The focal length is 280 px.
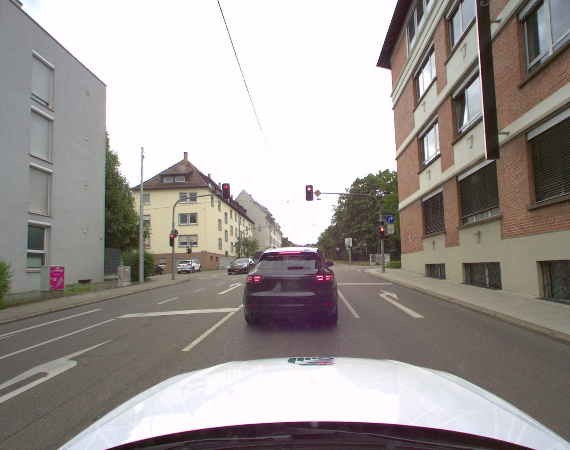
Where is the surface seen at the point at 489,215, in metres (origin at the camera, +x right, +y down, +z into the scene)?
(7.49, -0.36, 9.84)

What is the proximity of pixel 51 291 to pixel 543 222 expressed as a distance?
674 inches

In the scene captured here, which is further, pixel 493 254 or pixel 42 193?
pixel 42 193

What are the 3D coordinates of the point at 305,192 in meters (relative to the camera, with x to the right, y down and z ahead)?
(1.51, -2.17, 19.54)

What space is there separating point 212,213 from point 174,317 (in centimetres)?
3500

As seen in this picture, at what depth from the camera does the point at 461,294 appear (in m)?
8.38

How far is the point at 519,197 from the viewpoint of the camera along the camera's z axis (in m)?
8.15

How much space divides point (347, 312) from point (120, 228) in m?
18.5

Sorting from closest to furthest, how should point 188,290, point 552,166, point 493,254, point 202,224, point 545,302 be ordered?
point 545,302 < point 552,166 < point 493,254 < point 188,290 < point 202,224

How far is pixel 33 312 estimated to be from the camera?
9.09 metres

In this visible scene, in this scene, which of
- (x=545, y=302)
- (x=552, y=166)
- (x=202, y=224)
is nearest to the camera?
(x=545, y=302)

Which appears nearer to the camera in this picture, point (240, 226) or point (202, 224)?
point (202, 224)

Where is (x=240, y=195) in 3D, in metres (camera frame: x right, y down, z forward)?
(-10.44, -6.97, 71.45)

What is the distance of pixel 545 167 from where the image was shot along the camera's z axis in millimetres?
7431

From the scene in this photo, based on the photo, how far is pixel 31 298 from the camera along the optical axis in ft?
37.5

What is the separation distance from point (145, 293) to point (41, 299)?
3.57m

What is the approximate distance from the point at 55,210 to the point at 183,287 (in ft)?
24.8

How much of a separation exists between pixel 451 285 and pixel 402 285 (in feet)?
7.55

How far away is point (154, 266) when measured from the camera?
766 inches

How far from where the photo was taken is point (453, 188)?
39.7 ft

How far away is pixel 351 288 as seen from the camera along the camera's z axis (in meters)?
11.5

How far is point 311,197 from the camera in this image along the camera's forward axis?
19613 millimetres
